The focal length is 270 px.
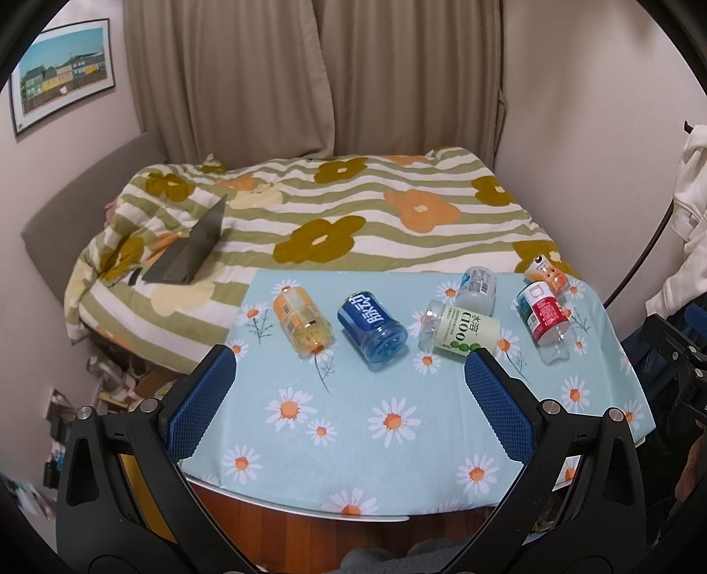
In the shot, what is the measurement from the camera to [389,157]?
4.550 ft

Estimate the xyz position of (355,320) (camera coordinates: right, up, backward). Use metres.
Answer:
(0.005, -0.066, -0.357)

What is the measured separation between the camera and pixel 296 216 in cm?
101.7

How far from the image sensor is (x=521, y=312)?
16.02 inches

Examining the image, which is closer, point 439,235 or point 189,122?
point 439,235

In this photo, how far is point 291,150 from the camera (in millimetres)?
1439

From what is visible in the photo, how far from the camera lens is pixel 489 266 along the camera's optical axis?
2.093ft

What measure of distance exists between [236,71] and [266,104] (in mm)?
295

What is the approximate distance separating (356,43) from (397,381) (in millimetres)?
1524

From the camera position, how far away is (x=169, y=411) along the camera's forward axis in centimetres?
6.2

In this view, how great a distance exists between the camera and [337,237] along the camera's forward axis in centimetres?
86.1

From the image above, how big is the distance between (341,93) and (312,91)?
7.05 inches

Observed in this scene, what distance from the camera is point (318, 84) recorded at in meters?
1.117

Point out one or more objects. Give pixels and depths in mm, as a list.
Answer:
- light blue daisy cloth [398, 451]: 271 mm
- open laptop [190, 252]: 714 mm
- striped flower quilt [336, 221]: 937 mm

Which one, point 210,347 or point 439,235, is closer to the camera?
point 210,347

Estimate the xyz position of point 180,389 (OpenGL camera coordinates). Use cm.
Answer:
(-5.8, -4.0, -7.3)

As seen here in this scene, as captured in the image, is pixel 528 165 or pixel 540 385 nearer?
pixel 540 385

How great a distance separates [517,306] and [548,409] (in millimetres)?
426
